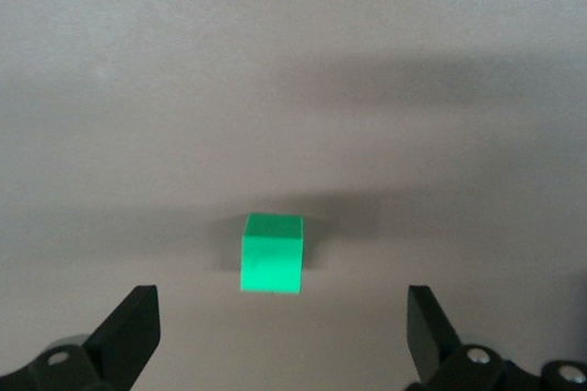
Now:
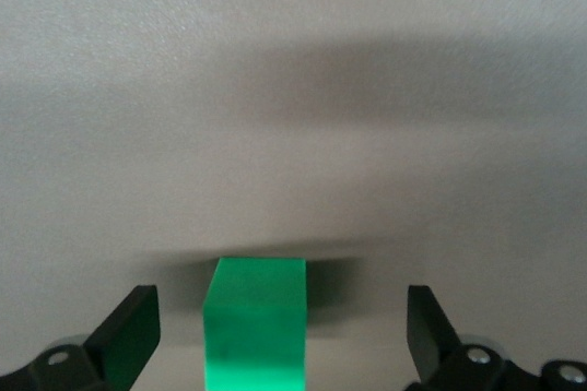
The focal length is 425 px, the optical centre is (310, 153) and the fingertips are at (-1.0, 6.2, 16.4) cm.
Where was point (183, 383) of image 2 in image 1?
[220, 287]
